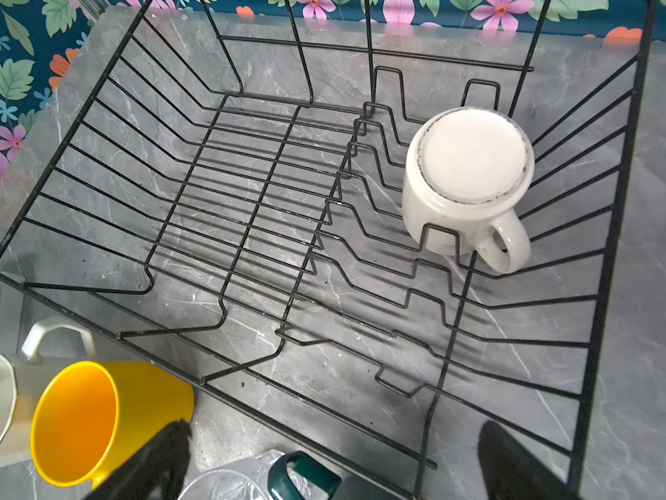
1. A tool is carried from the glossy ceramic white mug at x=470, y=159 straight over to the yellow mug at x=74, y=450. Does it head left or right in the picture?
A) left
B) right
A)
2. If I'm looking into the lens and want the yellow mug at x=74, y=450 moved next to the glossy ceramic white mug at x=470, y=159, do I move it to my right or left?
A) left
B) right
A)
3. From which side should air be blown at the dish rack at x=214, y=199 to move it toward the photo's middle, right or left?
A) left
B) right
A)
